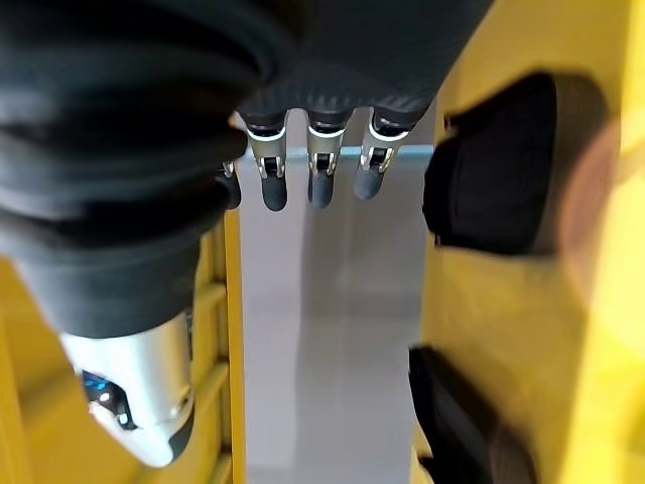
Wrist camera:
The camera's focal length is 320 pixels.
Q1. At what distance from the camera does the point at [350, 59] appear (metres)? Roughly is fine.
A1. 0.07 m

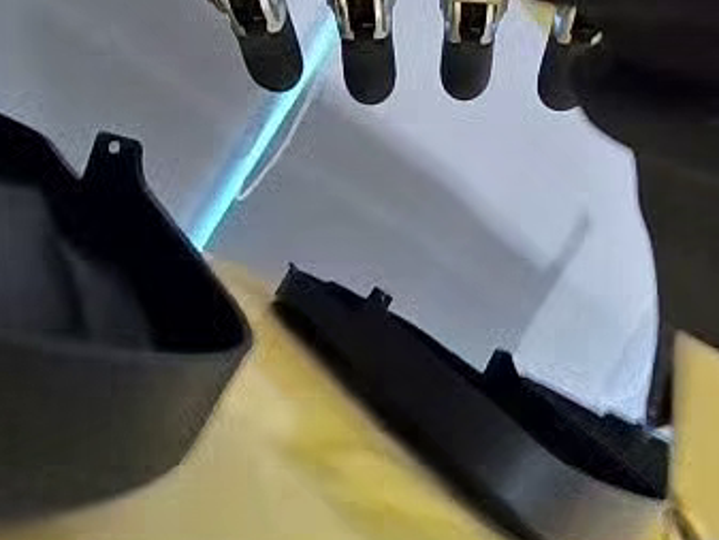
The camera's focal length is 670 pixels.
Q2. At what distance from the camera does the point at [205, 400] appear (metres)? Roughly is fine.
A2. 0.17 m

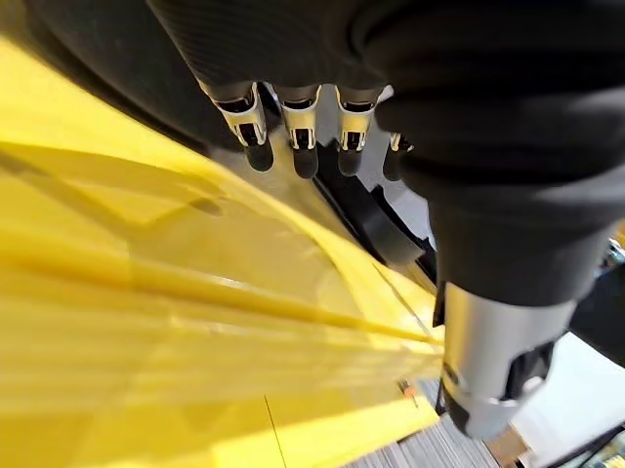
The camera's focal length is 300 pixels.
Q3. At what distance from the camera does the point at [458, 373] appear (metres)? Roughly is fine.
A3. 0.08 m

